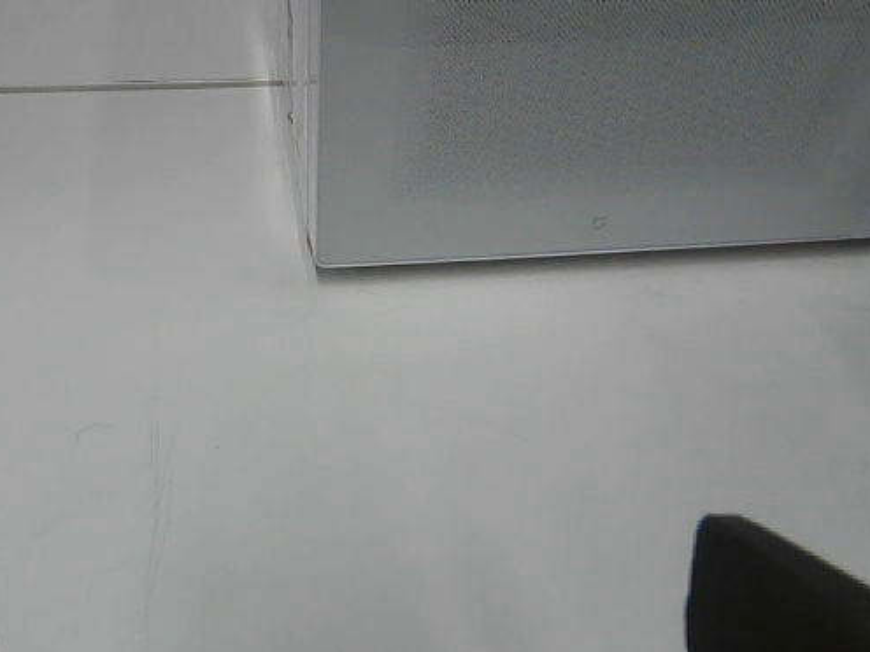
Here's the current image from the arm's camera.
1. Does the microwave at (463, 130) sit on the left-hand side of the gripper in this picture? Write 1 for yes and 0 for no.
0
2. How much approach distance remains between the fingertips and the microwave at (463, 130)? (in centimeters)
I'd say 39.2 cm.
